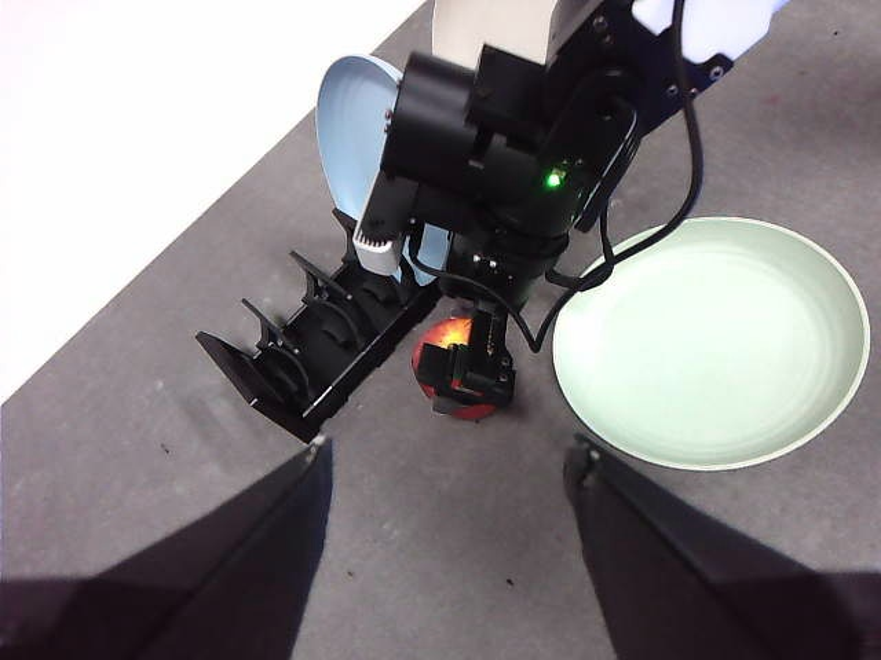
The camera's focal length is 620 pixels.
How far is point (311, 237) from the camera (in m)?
0.70
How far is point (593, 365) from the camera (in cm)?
46.8
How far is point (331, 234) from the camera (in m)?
0.69
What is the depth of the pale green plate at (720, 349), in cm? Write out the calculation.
Physical size ≈ 19.4 cm
Edges: (593, 430), (843, 270)
Size in pixels = √((843 − 593)² + (430 − 270)²) = 297 px
Depth = focal length × physical size / size in pixels = 620 × 19.4 / 297 = 40.5 cm
